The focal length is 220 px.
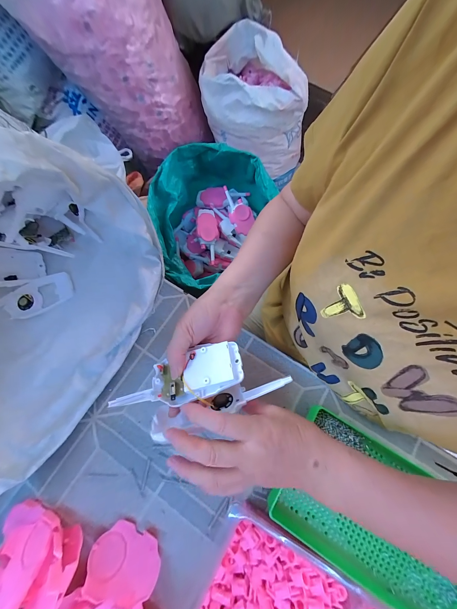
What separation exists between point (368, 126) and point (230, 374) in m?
0.26

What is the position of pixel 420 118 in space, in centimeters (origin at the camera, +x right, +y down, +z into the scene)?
(13.1, -12.7, 15.0)

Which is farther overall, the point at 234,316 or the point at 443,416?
the point at 234,316

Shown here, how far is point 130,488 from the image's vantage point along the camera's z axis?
311mm

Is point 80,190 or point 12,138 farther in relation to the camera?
point 80,190

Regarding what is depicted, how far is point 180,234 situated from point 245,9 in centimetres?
85.0

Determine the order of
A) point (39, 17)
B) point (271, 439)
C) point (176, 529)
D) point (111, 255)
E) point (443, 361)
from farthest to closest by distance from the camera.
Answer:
point (39, 17), point (111, 255), point (176, 529), point (271, 439), point (443, 361)

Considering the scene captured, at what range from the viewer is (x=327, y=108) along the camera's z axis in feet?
0.85

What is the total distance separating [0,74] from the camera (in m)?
0.78

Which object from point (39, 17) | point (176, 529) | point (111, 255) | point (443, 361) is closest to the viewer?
point (443, 361)

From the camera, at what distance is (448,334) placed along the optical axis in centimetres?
15.9

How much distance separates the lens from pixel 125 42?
26.35 inches

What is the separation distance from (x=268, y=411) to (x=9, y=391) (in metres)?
0.39

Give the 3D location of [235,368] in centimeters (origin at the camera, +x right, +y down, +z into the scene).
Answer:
(0.8, 7.2, 25.0)

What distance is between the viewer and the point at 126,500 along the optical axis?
0.31m

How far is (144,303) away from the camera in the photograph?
0.35 meters

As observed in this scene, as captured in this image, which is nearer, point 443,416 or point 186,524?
point 443,416

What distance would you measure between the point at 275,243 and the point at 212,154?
0.43 metres

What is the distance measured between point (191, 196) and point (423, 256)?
0.69 metres

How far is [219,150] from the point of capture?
0.58 metres

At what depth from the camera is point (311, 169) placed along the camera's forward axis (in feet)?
0.87

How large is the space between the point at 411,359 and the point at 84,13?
1.07m

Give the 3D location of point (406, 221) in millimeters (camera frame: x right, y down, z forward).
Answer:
(130, -61, 161)
